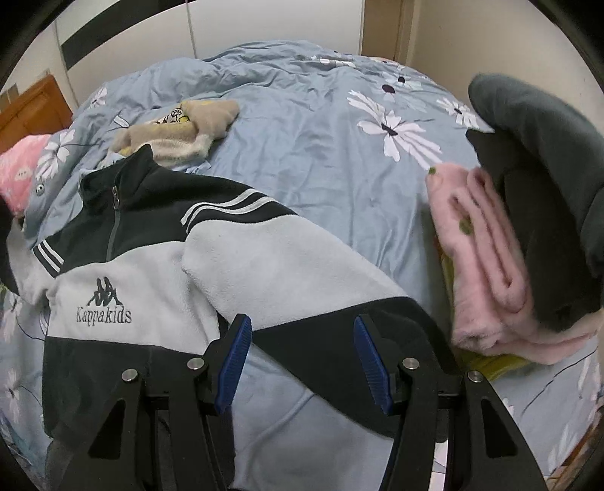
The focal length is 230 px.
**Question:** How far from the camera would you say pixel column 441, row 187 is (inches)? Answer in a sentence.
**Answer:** The photo places pixel column 441, row 187 at a depth of 8.5 inches.

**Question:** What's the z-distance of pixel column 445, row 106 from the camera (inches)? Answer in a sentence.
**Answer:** The z-distance from the camera to pixel column 445, row 106 is 18.5 inches.

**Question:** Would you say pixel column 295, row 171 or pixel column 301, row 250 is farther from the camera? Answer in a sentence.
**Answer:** Given pixel column 295, row 171 and pixel column 301, row 250, the farther one from the lens is pixel column 295, row 171.

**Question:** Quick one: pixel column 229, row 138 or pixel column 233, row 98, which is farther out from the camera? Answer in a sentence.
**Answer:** Comparing pixel column 233, row 98 with pixel column 229, row 138, the object at greater depth is pixel column 233, row 98.

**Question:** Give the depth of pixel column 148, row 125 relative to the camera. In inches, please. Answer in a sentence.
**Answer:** The depth at pixel column 148, row 125 is 11.6 inches.

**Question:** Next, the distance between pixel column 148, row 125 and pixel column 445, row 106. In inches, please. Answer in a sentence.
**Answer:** The distance separating pixel column 148, row 125 and pixel column 445, row 106 is roughly 29.4 inches.

